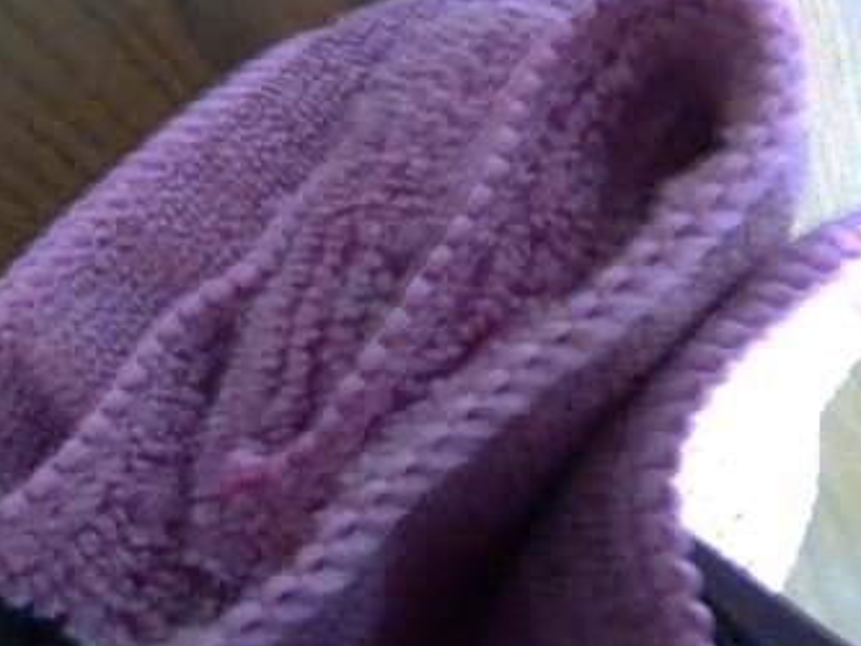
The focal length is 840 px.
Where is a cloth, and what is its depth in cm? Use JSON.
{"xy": [332, 440], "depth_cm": 6.8}
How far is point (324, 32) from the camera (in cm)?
9.3
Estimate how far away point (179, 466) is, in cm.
7.0
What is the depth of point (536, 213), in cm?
7.3
